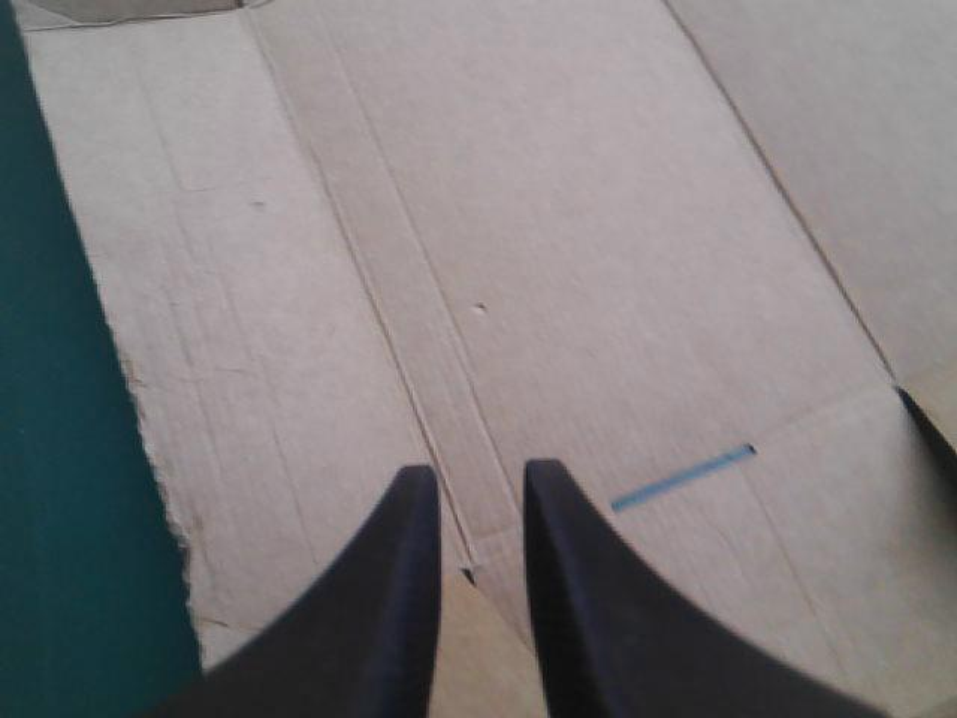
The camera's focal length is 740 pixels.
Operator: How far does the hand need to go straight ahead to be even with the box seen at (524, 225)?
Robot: Around 8.2 inches
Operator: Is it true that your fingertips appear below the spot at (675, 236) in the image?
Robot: Yes
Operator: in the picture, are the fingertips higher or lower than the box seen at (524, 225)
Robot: Lower
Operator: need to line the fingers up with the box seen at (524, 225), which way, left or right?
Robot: Right
